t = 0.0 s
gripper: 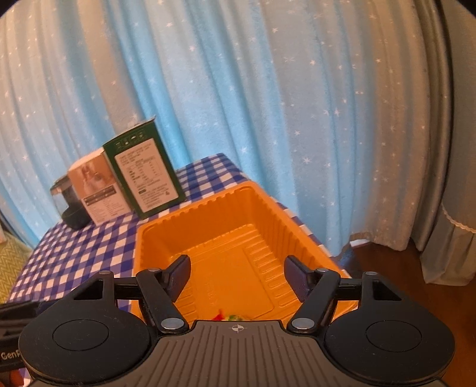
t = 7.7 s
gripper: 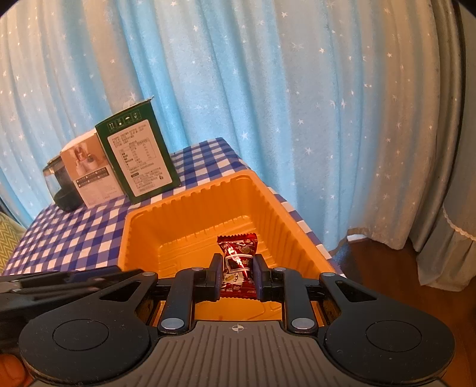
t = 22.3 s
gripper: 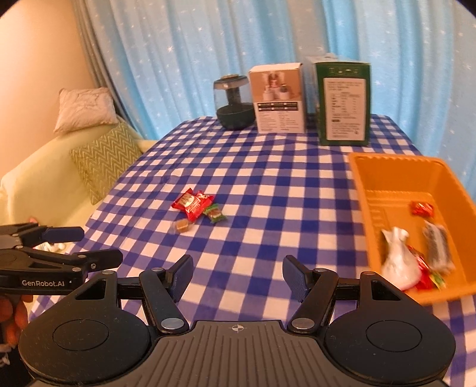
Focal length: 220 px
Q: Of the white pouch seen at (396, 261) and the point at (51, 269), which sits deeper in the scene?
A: the white pouch seen at (396, 261)
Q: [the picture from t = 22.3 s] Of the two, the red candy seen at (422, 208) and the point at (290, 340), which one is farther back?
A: the red candy seen at (422, 208)
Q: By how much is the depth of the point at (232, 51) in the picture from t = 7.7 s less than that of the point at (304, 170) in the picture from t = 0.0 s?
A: 219 mm
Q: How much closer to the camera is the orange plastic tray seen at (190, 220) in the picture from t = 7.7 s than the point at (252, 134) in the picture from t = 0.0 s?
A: 441 mm
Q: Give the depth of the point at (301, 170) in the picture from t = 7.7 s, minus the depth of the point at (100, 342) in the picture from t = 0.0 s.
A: 777 mm
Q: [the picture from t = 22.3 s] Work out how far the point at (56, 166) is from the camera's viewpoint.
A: 978 mm
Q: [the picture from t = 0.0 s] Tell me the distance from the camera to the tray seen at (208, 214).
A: 369 mm
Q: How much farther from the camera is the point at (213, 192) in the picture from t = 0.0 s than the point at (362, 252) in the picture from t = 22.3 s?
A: 244 mm
